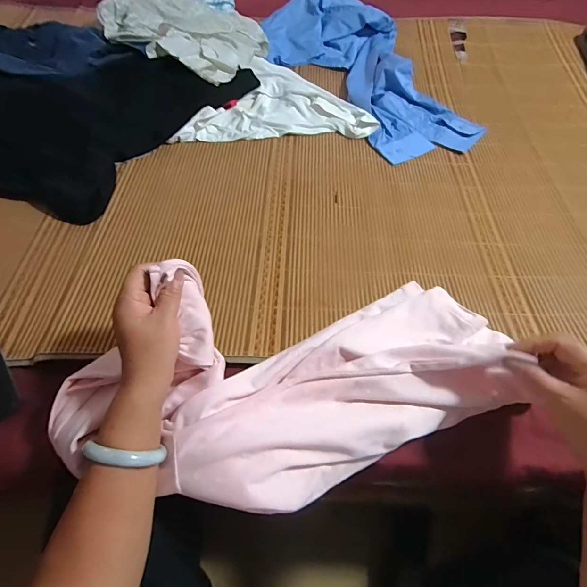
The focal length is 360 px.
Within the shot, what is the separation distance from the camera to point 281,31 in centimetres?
88.2

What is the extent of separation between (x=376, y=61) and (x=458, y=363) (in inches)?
29.94

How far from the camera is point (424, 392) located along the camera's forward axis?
0.41 metres

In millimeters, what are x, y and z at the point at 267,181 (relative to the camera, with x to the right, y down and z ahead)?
(-47, -204, 654)

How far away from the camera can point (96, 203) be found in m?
0.60

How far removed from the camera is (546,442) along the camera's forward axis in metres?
0.43

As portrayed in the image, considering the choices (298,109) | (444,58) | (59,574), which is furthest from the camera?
(444,58)

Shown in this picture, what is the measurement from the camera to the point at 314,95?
0.77 meters

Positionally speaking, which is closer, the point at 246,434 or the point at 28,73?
the point at 246,434

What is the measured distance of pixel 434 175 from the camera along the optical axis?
686 millimetres

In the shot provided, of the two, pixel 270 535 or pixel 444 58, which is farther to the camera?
pixel 444 58

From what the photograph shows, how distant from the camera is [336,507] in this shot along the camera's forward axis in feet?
2.59

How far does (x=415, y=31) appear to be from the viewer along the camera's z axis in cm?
93.4

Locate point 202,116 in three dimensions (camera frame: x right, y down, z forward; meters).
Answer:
(-0.181, -0.355, 0.718)

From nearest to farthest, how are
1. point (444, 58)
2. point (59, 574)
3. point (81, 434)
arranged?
point (59, 574)
point (81, 434)
point (444, 58)

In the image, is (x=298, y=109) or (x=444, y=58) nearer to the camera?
(x=298, y=109)

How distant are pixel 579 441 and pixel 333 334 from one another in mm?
262

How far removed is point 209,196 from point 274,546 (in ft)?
2.42

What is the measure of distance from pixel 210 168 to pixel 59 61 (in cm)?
40.7

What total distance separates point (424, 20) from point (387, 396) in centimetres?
104.4

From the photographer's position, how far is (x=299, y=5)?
2.924 feet

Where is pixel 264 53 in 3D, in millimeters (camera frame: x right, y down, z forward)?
(-68, -573, 852)

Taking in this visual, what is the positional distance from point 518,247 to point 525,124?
1.227 feet
